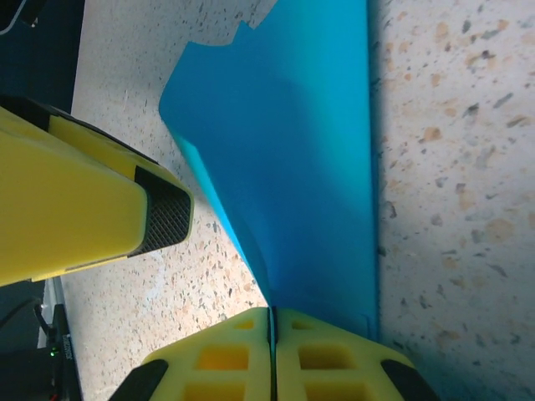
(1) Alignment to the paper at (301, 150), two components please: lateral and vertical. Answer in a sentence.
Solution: Aligning the claw with the paper at (301, 150) in the gripper's frame takes 0.9 cm right and 4.2 cm up.
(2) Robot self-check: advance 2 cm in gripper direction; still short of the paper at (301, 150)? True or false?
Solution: True
